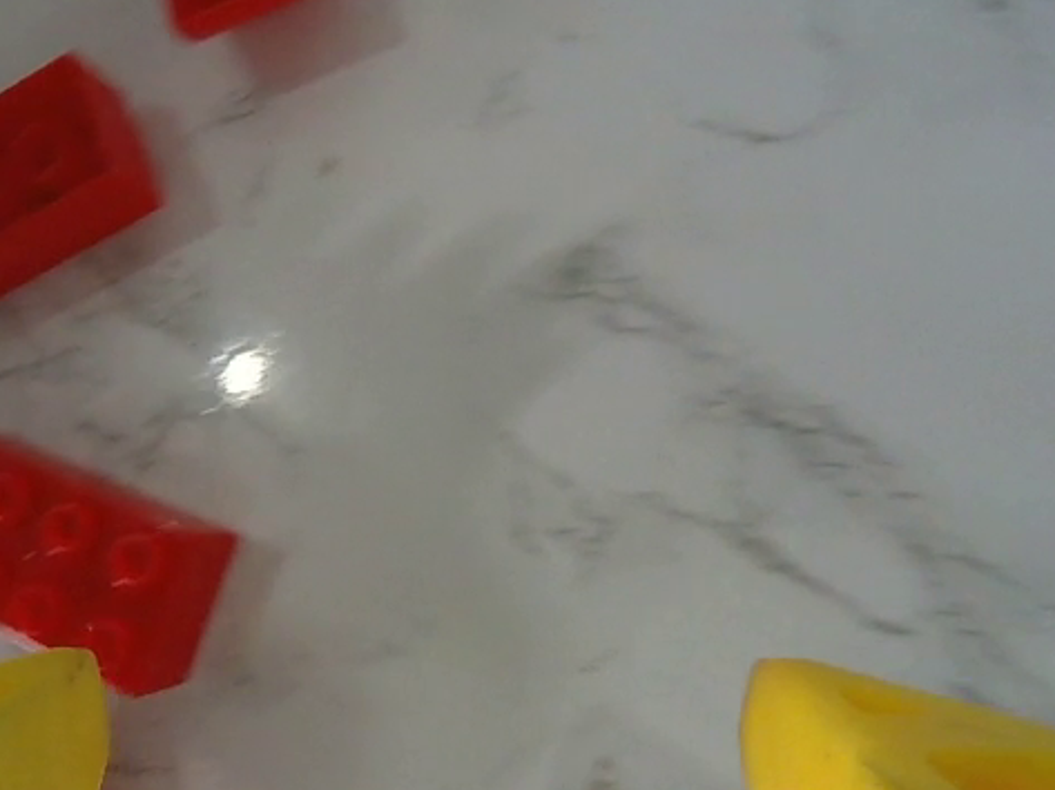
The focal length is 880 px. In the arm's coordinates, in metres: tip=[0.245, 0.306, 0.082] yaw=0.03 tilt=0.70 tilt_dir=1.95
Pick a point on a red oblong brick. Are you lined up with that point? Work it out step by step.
Red oblong brick: at (63, 559)
Spot straight below the gripper: (533, 645)
Error right in the picture ≈ -0.083 m
Error up in the picture ≈ 0.014 m
Picture right, in the arm's axes = (cos(yaw), sin(yaw)) = (cos(0.03), sin(0.03)) = (1.000, 0.030)
Picture up, in the arm's axes = (-sin(yaw), cos(yaw)) = (-0.030, 1.000)
Move = error right × picture right + error up × picture up = -0.083 × (1.000, 0.030) + 0.014 × (-0.030, 1.000) = (-0.083, 0.012) m
New position = tip + move = (0.245, 0.306) + (-0.083, 0.012) = (0.162, 0.318) m
Distance to move = √((-0.083)² + 0.012²) = 0.084 m
Lined up (within 0.02 m)? 0.084 ≥ 0.02, so no
